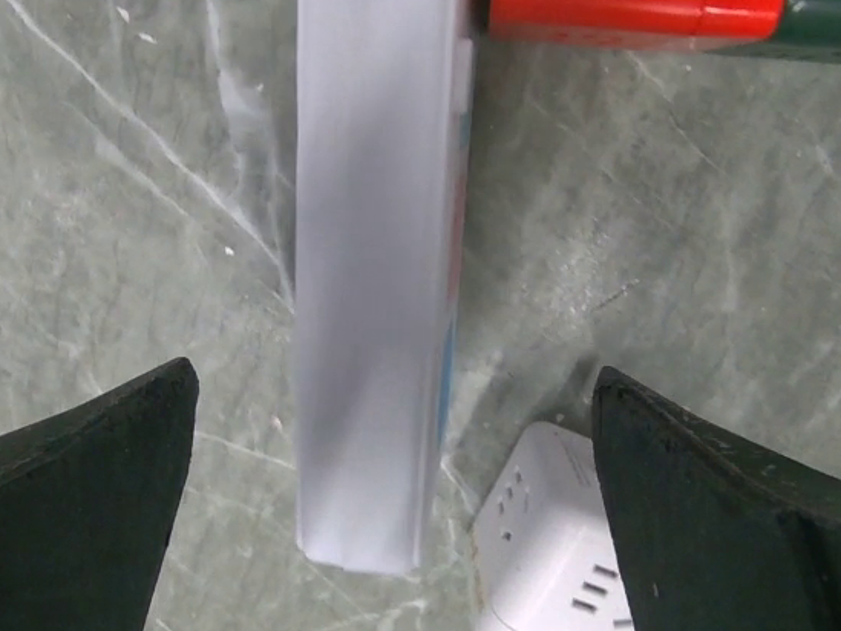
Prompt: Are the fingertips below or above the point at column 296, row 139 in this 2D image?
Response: Below

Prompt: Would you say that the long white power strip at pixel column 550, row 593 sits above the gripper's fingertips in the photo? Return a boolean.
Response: False

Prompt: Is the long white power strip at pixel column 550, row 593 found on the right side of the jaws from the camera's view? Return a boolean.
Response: True

